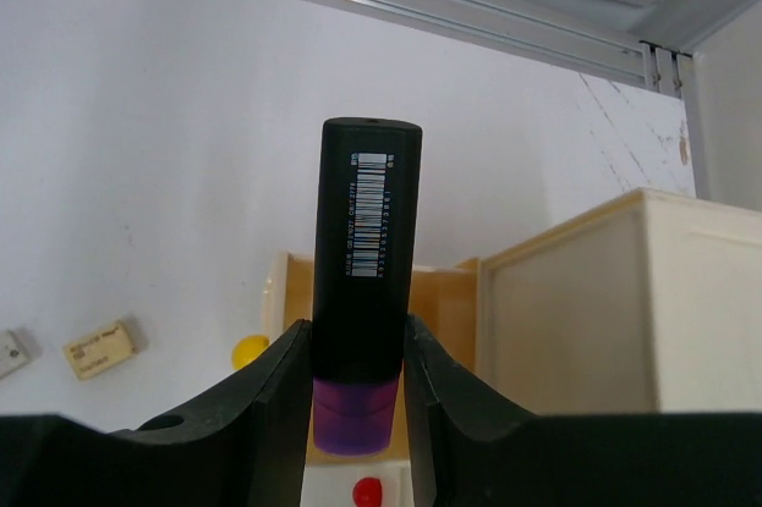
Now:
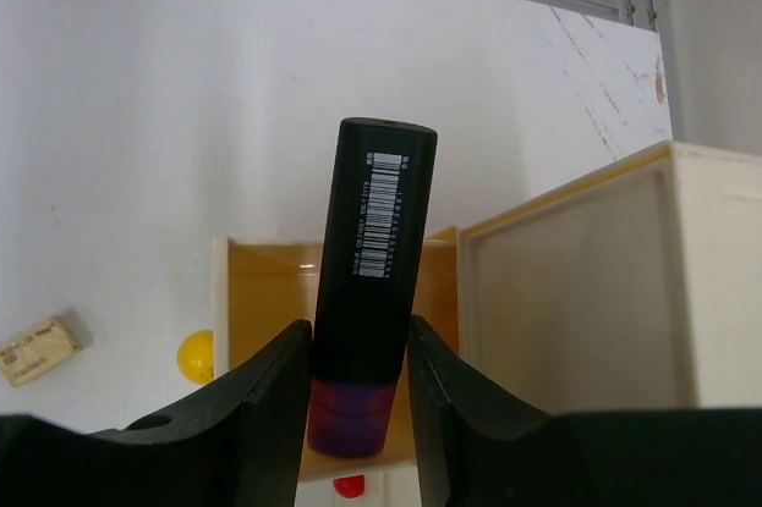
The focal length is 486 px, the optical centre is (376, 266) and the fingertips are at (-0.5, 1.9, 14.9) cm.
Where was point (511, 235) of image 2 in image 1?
[522, 265]
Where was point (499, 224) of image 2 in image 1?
[512, 255]
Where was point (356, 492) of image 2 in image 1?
[374, 504]
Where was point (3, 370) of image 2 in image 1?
[71, 364]
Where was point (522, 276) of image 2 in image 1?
[530, 299]
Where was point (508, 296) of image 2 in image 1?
[518, 317]
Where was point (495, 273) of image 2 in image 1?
[509, 299]
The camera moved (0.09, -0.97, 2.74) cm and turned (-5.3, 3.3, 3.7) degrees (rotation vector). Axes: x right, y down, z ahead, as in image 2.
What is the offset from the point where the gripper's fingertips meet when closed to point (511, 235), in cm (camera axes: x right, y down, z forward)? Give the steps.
Match in image 1: (522, 265)
Lens distortion: small
With the camera's turn undone = (522, 265) rotated by (5.3, -3.3, -3.7) degrees = (491, 212)
Parallax in y = 212 - 235 = -23 px
Pixels from centre = 212 - 266 = -54 px
Depth = (focal length * move down - pixels from centre * move ahead) / parallax = (486 * (-0.97) - (-54) * 2.74) / (-23) = (-471.42 - (-147.96)) / (-23) = -323.46 / (-23) = 14.1 cm
Right of the camera = (x - centre x) * depth / focal length = (511 - 376) * 14.1 / 486 = 3.9 cm
Down from the camera = (y - centre y) * depth / focal length = (235 - 266) * 14.1 / 486 = -0.9 cm
Offset = (right, down, depth) - fingertips = (3.9, -0.9, 14.1) - (-0.5, 1.9, 14.9) = (4.4, -2.8, -0.8) cm
Would closing now pinch that exact spot? no
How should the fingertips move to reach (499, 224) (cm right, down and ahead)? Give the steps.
Match in image 1: (512, 255)
Lens distortion: small
With the camera's turn undone = (512, 255) rotated by (5.3, -3.3, -3.7) degrees = (481, 202)
Parallax in y = 202 - 224 = -22 px
Pixels from centre = 202 - 266 = -64 px
Depth = (focal length * move down - pixels from centre * move ahead) / parallax = (486 * (-0.97) - (-64) * 2.74) / (-22) = (-471.42 - (-175.36)) / (-22) = -296.06 / (-22) = 13.5 cm
Right of the camera = (x - centre x) * depth / focal length = (499 - 376) * 13.5 / 486 = 3.4 cm
Down from the camera = (y - centre y) * depth / focal length = (224 - 266) * 13.5 / 486 = -1.2 cm
Offset = (right, down, depth) - fingertips = (3.4, -1.2, 13.5) - (-0.5, 1.9, 14.9) = (3.9, -3.1, -1.4) cm
Would closing now pinch that exact spot? no
